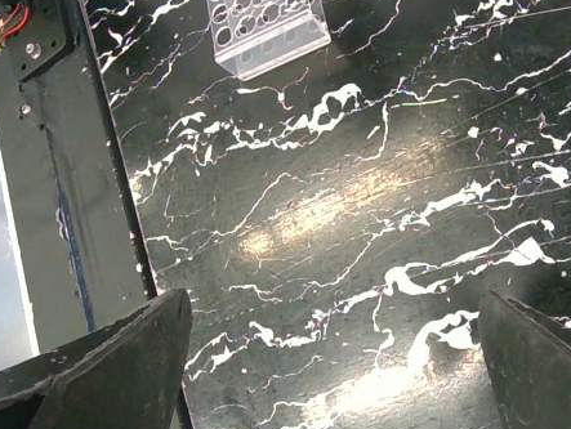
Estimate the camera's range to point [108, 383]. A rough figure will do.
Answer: 10 cm
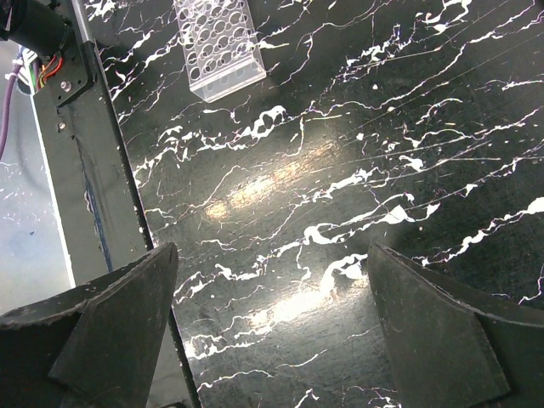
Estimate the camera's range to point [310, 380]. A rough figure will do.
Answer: 30 cm
